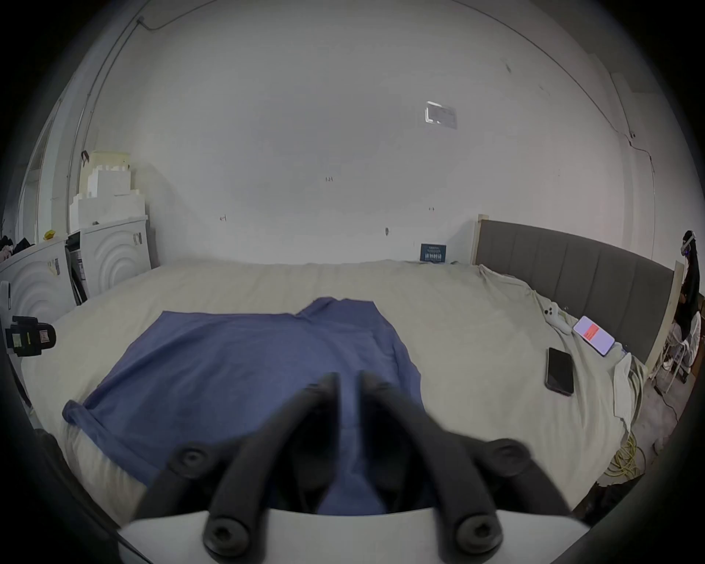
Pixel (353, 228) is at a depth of 114.8 cm.
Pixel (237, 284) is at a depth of 72.3 cm.
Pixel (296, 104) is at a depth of 87.6 cm.
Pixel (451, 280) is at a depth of 83.3 cm.
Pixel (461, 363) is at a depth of 36.8 cm.
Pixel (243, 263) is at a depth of 107.4 cm.
